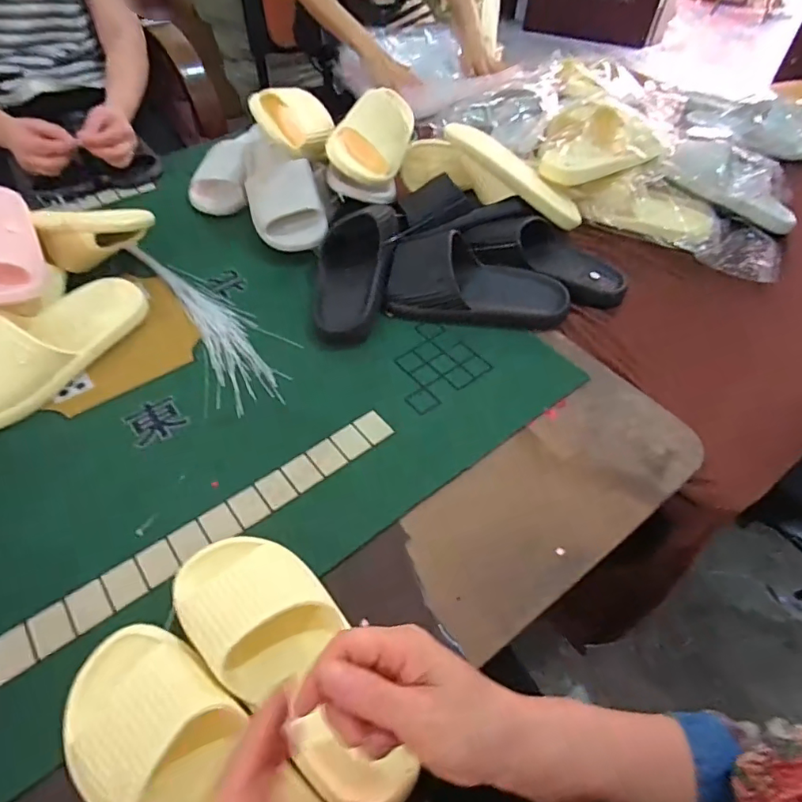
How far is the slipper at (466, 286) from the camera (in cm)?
66.0
